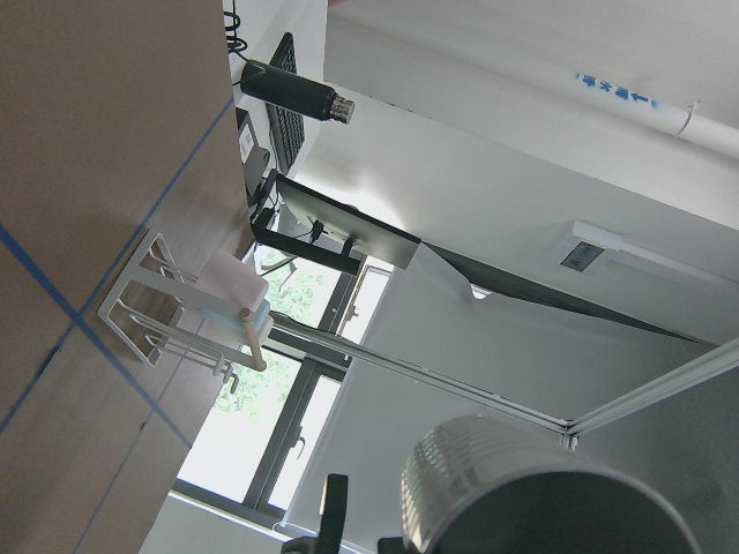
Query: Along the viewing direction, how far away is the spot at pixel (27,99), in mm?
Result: Approx. 431 millimetres.
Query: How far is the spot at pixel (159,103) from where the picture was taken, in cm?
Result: Approx. 62.4 centimetres.
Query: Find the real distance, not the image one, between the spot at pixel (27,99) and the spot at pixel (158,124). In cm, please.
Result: Approx. 21.2 centimetres.
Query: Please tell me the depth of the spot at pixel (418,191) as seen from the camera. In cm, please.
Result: Approx. 281.5 centimetres.
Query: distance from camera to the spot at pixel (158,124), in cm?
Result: Approx. 63.7 centimetres.
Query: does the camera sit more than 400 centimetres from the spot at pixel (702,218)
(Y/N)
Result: N.
